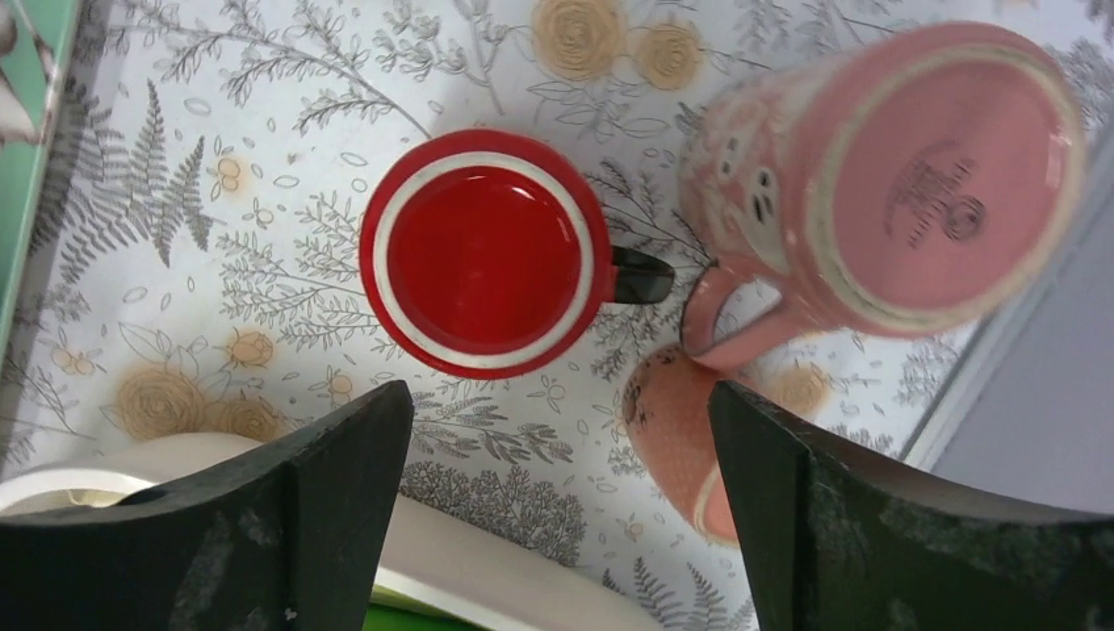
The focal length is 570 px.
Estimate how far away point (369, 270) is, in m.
0.180
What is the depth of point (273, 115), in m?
0.242
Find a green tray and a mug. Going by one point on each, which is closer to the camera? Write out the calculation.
Green tray: pixel (25, 101), depth ~ 23.1 cm
Mug: pixel (493, 268), depth ~ 18.3 cm
Comparison: 18.3 < 23.1
Answer: mug
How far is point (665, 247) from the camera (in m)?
0.270
